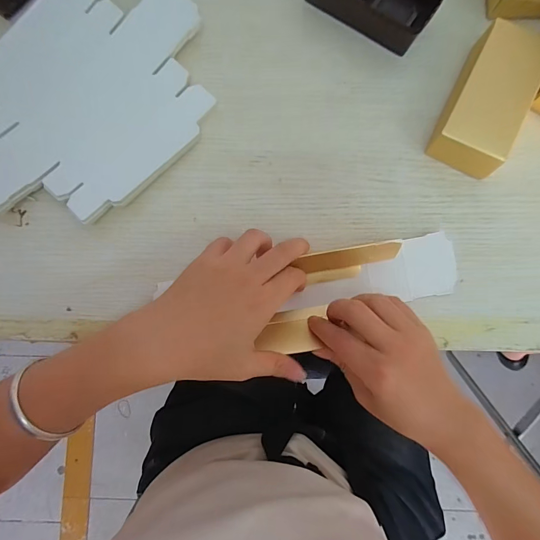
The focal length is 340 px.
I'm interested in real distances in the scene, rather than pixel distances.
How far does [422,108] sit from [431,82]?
2.8 centimetres

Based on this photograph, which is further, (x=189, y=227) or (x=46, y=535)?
(x=46, y=535)

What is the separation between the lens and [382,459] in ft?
1.437

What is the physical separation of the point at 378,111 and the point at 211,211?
174mm

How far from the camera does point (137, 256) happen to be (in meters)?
0.292

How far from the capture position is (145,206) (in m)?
0.296

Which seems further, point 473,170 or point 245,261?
point 473,170

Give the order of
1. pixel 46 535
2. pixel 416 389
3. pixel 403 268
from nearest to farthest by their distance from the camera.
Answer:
pixel 416 389 → pixel 403 268 → pixel 46 535

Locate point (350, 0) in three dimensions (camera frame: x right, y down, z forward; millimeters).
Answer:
(67, -230, 315)

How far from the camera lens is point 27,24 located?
1.015ft

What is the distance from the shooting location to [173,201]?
299 millimetres

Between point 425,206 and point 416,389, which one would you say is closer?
point 416,389

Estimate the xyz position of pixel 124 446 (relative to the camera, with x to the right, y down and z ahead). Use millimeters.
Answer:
(-420, 508, 925)

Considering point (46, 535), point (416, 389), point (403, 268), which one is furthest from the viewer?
point (46, 535)

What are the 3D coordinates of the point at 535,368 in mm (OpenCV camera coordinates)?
(697, 264, 936)

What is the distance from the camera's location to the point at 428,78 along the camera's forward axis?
1.084 feet

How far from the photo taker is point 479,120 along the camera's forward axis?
0.288 meters

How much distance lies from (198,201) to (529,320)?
0.971 feet

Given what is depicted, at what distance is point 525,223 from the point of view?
0.311m

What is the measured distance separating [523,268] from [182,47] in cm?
35.5

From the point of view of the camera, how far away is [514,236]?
30.9 cm

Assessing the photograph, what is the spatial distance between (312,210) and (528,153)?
194mm

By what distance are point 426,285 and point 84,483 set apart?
1074 millimetres
